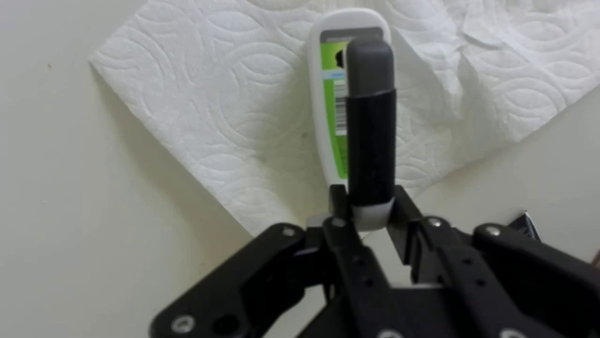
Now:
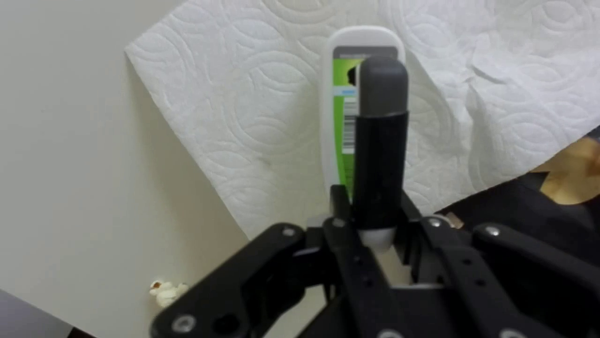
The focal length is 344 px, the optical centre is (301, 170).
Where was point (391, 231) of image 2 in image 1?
on the gripper
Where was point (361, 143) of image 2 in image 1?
moved
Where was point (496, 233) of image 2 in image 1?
on the gripper
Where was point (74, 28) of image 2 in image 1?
out of view
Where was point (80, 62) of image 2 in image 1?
out of view
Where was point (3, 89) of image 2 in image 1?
out of view
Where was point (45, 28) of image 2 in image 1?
out of view
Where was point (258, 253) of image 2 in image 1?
on the gripper
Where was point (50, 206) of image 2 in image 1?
out of view
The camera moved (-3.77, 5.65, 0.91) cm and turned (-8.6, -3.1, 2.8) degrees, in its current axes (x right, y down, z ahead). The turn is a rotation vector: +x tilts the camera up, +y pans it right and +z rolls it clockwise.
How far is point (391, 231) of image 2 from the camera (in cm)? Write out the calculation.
In image 1: it moves with the camera, so can't triangulate
Depth by eye ≈ 14.1 cm
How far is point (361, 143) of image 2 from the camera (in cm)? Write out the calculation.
In image 1: it moved, so can't triangulate
Depth by eye ≈ 12.9 cm
